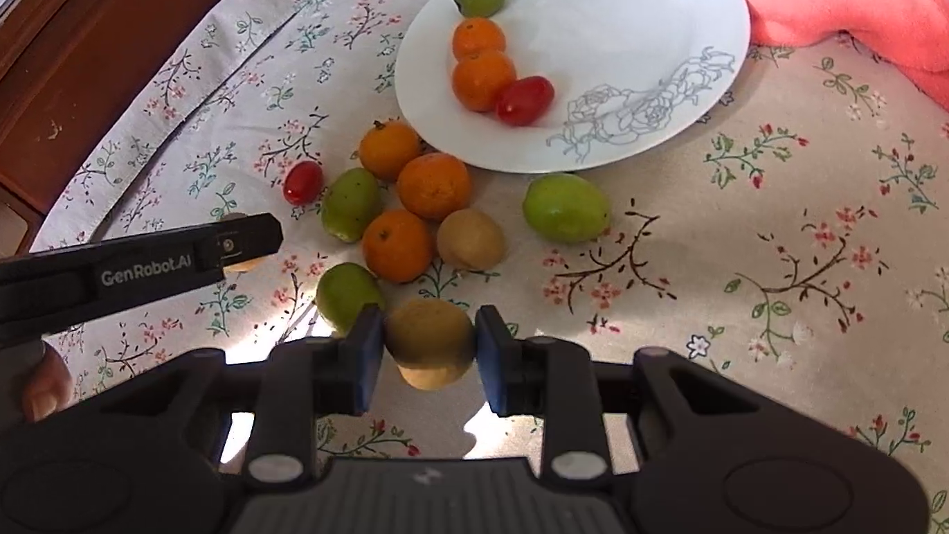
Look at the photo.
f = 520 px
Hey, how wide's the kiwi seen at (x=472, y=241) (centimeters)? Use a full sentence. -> The physical width of the kiwi seen at (x=472, y=241) comes out to 2.9 centimeters.
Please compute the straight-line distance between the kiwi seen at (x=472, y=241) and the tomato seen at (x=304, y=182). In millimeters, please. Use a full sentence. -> The kiwi seen at (x=472, y=241) and the tomato seen at (x=304, y=182) sit about 114 millimeters from each other.
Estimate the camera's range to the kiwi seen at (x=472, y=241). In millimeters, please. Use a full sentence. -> The depth of the kiwi seen at (x=472, y=241) is 210 millimeters.
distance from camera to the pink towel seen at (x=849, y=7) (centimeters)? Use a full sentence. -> The range from the camera to the pink towel seen at (x=849, y=7) is 18.0 centimeters.
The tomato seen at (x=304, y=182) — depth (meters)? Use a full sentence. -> The z-distance from the camera to the tomato seen at (x=304, y=182) is 0.280 meters.
